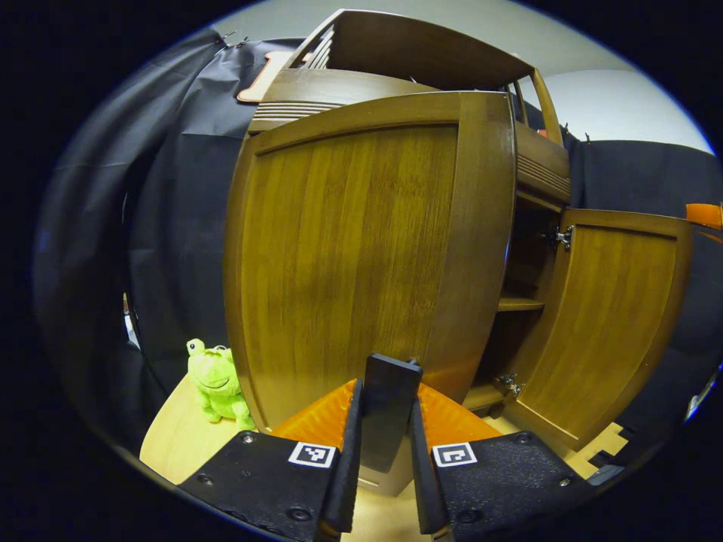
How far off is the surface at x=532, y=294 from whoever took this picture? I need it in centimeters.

41.6

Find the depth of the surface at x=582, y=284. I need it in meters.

0.289

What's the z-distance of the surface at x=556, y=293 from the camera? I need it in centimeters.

35.0

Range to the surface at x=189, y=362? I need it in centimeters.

37.0

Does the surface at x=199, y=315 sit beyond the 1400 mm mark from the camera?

no

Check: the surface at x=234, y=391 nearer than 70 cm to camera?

yes

